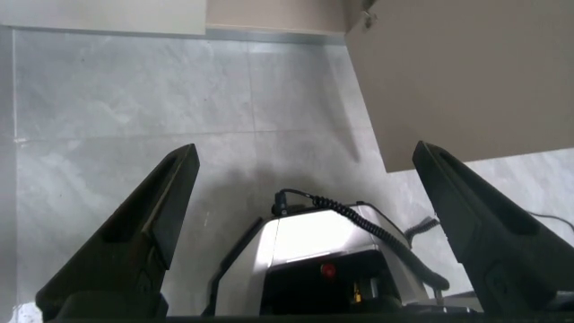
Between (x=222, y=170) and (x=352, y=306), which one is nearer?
(x=352, y=306)

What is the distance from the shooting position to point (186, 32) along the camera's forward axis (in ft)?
2.314

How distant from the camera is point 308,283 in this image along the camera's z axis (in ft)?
1.924

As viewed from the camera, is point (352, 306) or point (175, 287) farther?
point (175, 287)

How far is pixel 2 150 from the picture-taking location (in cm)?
64.0

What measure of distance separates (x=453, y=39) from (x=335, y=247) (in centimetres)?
46.0

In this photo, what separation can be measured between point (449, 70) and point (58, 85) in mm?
897

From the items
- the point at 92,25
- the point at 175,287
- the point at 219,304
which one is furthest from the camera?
the point at 175,287

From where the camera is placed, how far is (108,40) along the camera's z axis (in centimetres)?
76.2

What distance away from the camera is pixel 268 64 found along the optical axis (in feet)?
2.895

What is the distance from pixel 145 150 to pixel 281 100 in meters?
0.404

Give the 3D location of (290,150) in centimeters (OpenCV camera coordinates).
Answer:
(1.4, -4.3, 86.6)

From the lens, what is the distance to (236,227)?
0.797 meters

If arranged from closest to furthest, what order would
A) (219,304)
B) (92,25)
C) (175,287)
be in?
1. (219,304)
2. (92,25)
3. (175,287)

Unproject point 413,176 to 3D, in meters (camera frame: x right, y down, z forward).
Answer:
(0.431, 0.039, 0.969)

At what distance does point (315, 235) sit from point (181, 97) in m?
0.521

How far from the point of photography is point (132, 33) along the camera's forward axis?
2.531 feet

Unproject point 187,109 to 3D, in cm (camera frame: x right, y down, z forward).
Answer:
(-26.9, -15.1, 80.0)

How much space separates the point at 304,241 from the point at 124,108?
57.7 cm

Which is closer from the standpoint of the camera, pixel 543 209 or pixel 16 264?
pixel 16 264

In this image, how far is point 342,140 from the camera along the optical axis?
91.7 centimetres

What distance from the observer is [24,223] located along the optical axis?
0.671 m

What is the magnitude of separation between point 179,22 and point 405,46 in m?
0.515
